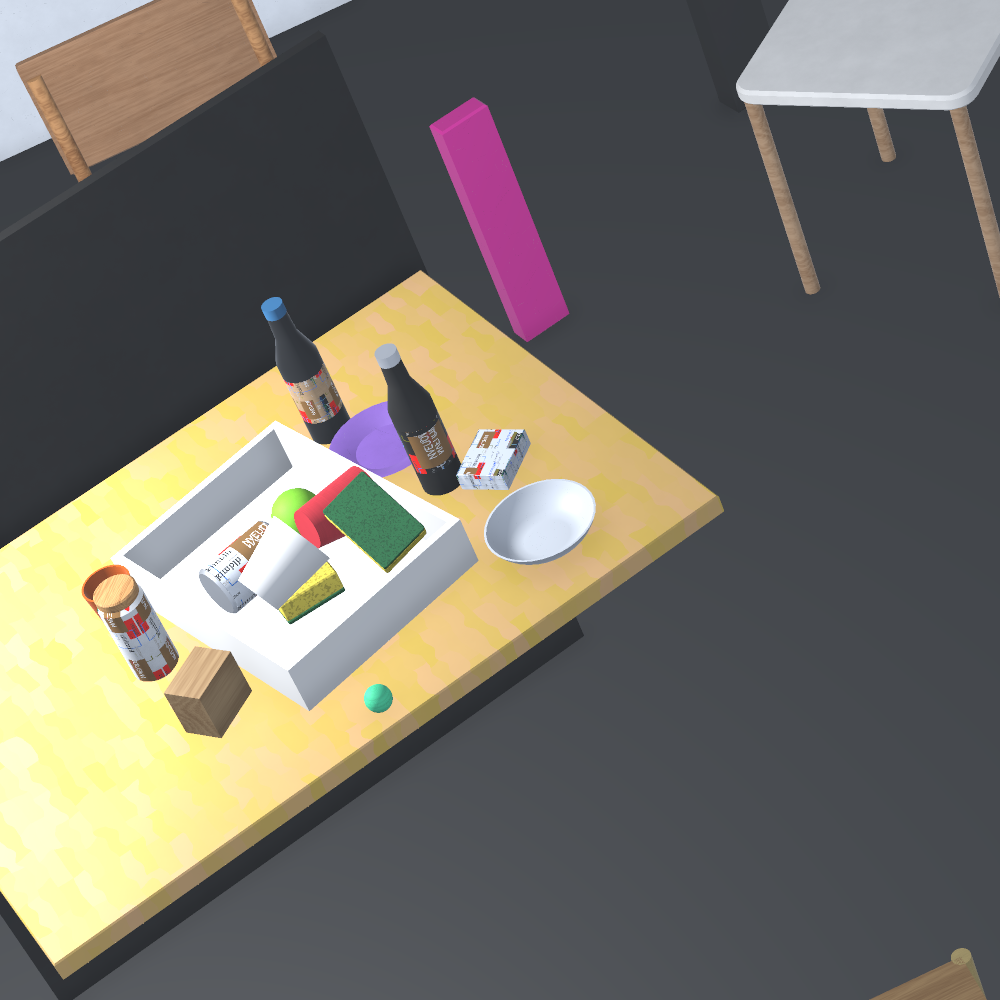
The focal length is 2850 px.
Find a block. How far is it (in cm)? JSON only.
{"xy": [208, 692], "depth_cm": 354.5}
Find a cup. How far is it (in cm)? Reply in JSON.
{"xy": [281, 564], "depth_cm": 361.8}
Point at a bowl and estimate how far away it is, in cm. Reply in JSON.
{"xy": [540, 521], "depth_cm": 367.7}
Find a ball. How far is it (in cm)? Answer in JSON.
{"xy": [378, 698], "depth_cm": 349.4}
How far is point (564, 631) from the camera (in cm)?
466.6
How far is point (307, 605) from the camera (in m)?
3.684
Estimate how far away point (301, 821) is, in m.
4.549
